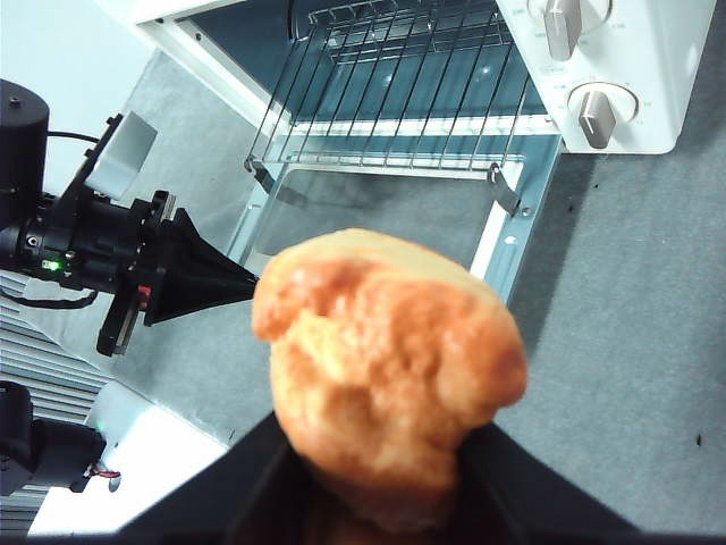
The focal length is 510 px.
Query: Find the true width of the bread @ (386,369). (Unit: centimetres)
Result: 4.3 centimetres
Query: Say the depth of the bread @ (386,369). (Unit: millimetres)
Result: 79 millimetres
